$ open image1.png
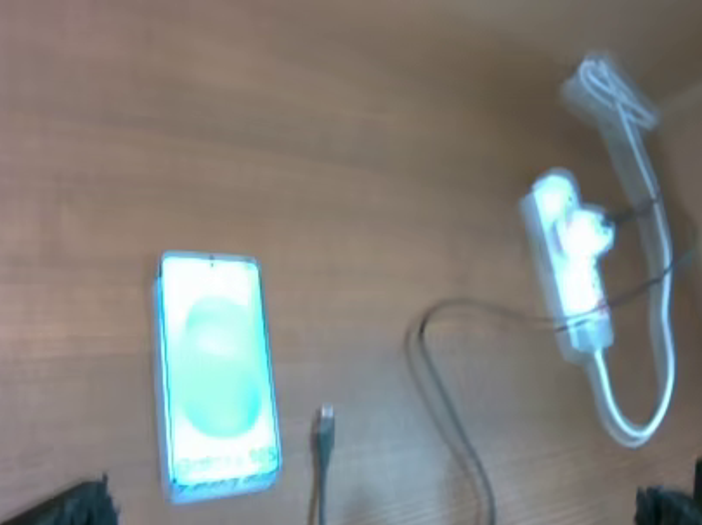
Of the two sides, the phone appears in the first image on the left.
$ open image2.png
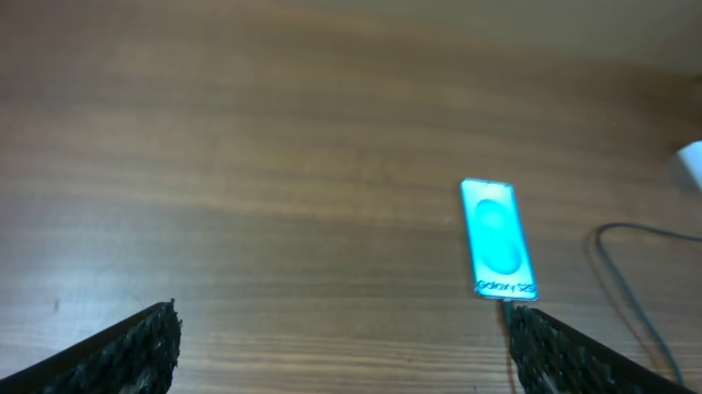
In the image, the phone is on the right.
